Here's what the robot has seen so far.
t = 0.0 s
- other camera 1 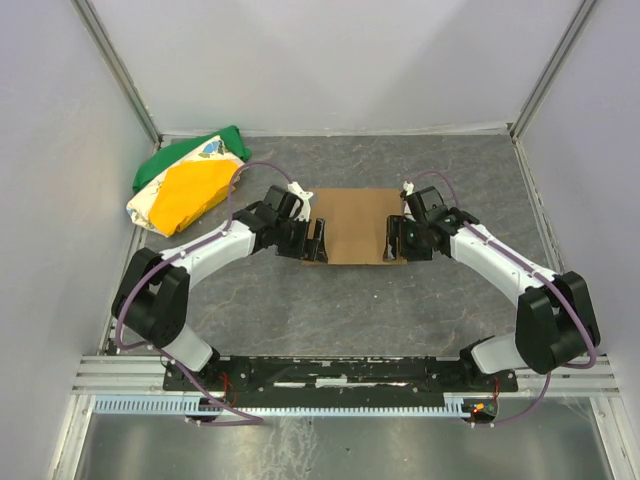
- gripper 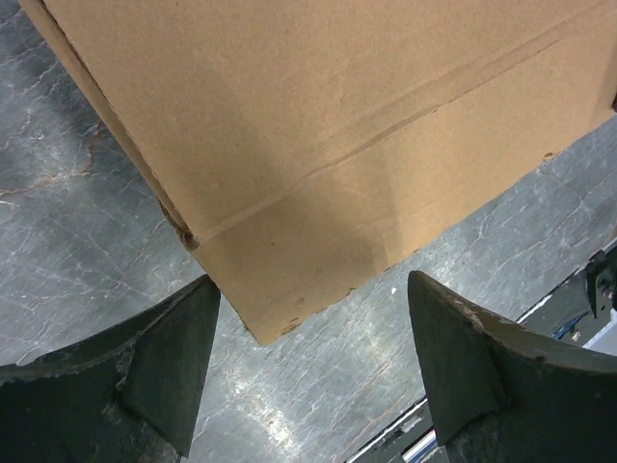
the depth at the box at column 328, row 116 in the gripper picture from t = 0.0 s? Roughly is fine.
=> 13 centimetres
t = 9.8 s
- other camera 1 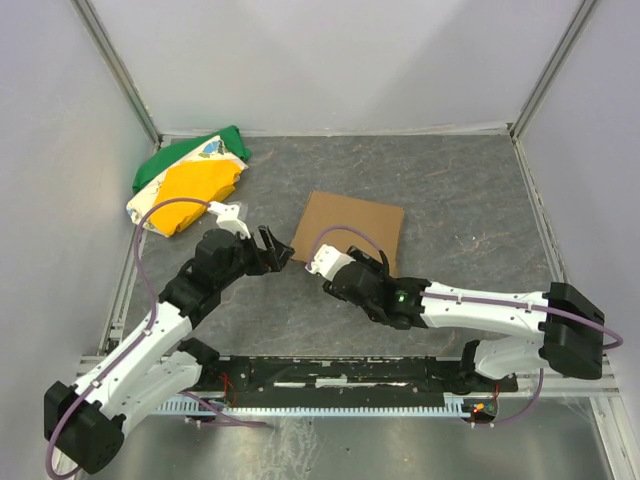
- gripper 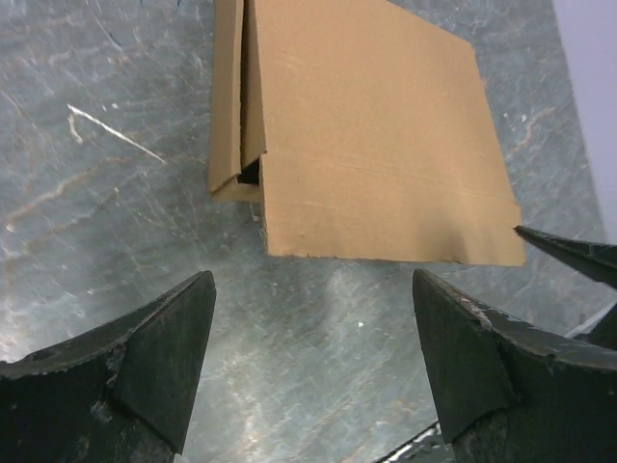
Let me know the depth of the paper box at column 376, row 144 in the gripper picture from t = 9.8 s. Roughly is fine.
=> 26 centimetres
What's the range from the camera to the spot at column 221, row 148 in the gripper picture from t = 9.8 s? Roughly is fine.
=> 26 centimetres
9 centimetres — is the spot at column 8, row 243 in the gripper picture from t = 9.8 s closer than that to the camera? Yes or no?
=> No
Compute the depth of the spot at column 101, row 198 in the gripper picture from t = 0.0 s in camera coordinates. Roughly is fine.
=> 17 centimetres
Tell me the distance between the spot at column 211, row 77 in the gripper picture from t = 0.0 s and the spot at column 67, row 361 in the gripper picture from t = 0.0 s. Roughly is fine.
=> 8 centimetres
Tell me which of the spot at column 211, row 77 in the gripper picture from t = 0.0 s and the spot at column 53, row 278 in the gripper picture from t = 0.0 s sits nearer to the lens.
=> The spot at column 211, row 77 in the gripper picture from t = 0.0 s
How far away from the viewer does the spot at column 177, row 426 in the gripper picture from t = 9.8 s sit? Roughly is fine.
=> 11 centimetres
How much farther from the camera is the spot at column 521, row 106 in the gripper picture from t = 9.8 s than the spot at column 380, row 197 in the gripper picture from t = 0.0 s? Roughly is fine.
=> 40 centimetres
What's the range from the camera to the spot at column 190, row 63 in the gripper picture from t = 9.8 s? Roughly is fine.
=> 29 centimetres
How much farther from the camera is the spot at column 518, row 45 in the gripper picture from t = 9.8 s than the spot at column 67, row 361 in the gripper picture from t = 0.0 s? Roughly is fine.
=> 50 centimetres
